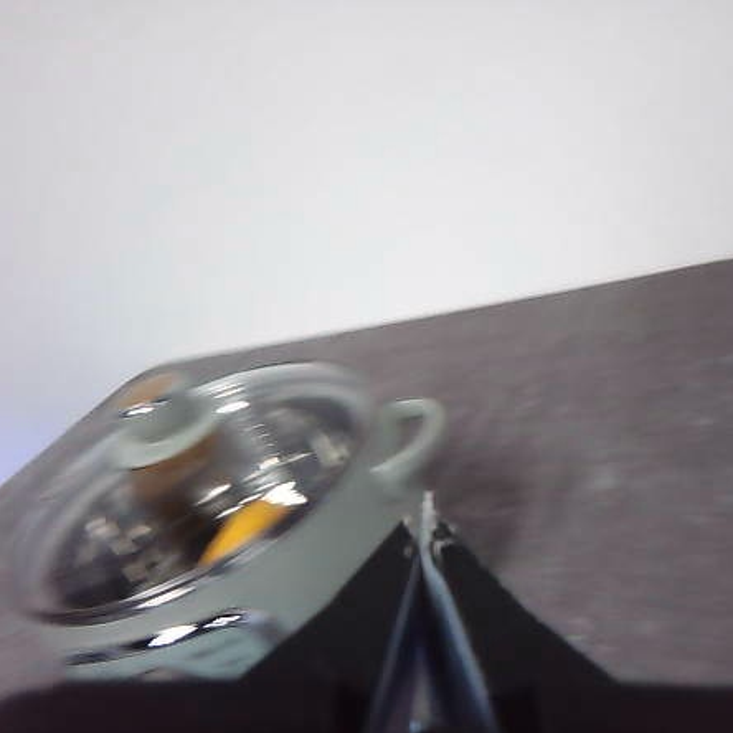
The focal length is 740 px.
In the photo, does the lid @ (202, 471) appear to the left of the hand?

Yes.

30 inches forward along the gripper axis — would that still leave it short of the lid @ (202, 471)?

No.

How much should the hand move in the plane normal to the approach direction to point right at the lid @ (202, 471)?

6.3 inches left, 7.0 inches down.

